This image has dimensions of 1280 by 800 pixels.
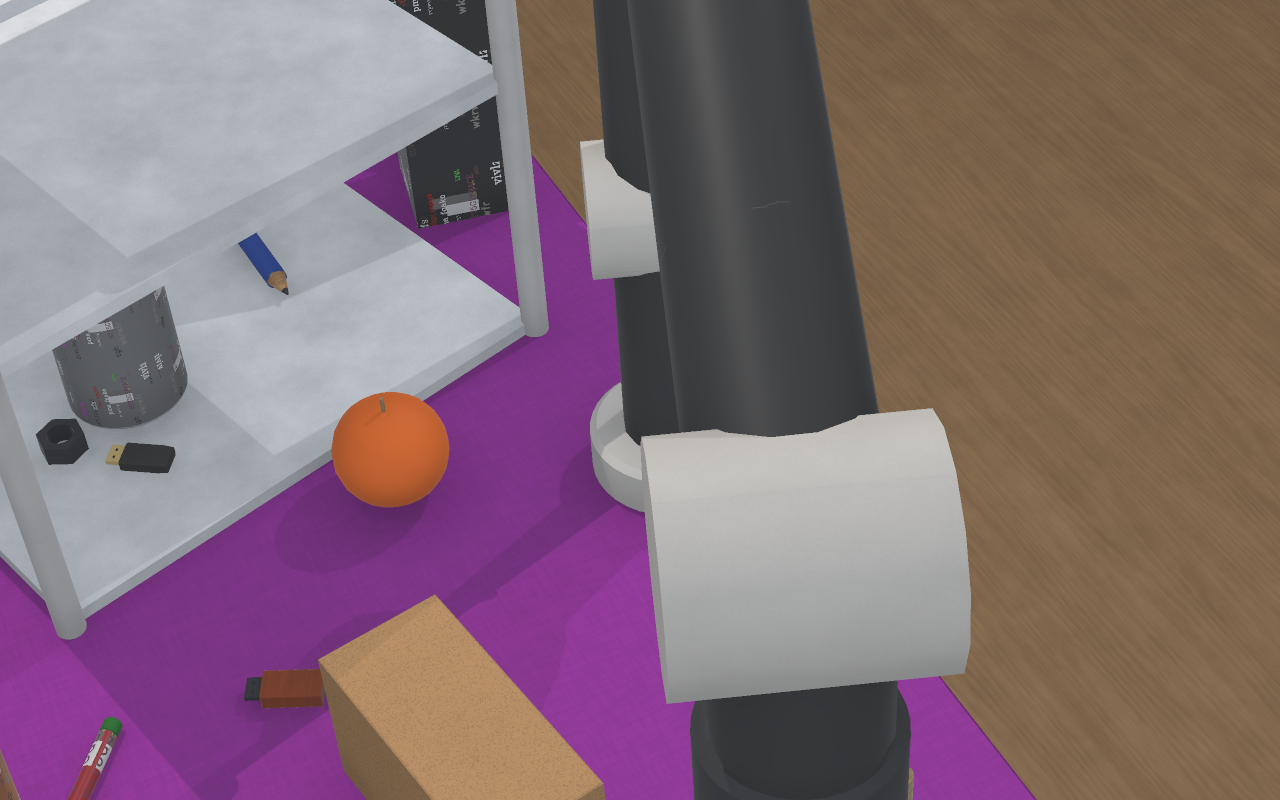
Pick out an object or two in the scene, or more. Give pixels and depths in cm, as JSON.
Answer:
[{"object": "nut", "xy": [59, 434], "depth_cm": 134.4}]

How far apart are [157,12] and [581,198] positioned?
1.475 metres

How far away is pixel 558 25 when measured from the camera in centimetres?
307.4

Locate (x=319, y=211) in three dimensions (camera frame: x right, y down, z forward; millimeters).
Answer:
(-217, -128, 1496)

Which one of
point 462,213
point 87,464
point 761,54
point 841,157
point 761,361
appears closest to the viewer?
point 761,361

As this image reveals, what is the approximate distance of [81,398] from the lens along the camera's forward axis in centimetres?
133.6

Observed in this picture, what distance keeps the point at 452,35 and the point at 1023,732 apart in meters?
1.075

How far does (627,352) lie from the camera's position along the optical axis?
123.9cm

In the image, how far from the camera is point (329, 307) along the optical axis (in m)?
1.425

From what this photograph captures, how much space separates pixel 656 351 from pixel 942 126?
1722 mm

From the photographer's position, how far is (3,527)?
1298 millimetres

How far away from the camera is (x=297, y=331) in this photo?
1410 mm

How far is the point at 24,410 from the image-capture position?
136.9 cm

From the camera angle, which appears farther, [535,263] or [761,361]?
[535,263]

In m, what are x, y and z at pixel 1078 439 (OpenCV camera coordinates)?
(0.487, 0.044, 2.452)

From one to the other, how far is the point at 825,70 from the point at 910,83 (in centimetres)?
11.7

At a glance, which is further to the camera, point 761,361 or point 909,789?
point 909,789

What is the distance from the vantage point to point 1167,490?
2.391 m
